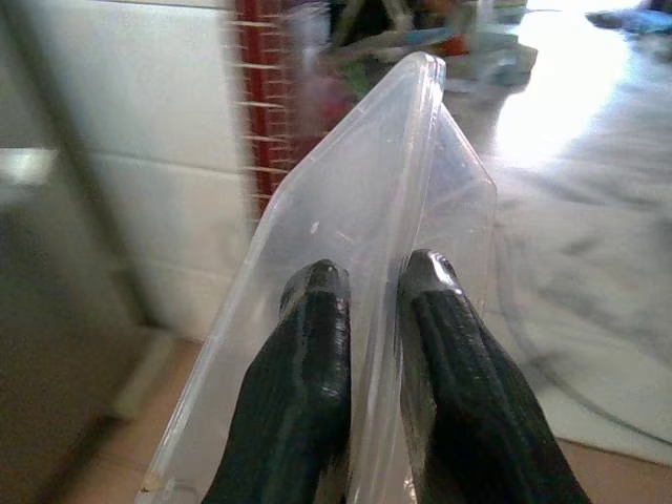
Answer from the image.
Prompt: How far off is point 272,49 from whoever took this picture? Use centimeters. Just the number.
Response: 51.7

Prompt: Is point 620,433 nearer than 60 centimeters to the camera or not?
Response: No.

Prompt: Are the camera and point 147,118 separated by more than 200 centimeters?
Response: No.

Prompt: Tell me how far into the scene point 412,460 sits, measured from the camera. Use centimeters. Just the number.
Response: 7.0

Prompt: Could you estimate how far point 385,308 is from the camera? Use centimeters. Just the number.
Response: 8.6

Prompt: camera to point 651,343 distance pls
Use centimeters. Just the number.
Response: 94.4

